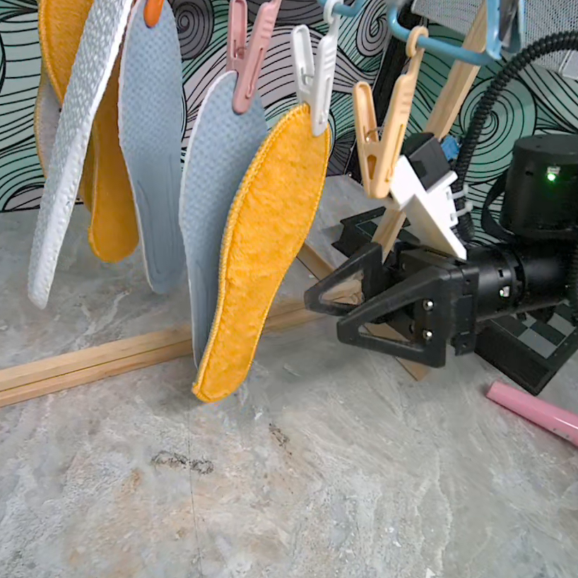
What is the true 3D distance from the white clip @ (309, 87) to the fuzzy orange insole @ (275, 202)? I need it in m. approx. 0.070 m
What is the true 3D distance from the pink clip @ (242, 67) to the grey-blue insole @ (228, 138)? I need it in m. approx. 0.042 m
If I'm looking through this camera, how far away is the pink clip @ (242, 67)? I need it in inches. approx. 12.1 in
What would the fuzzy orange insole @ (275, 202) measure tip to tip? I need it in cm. approx. 21.5 cm
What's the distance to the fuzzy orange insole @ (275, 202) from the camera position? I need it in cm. approx. 33.2 cm
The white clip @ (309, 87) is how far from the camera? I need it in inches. approx. 11.9 in
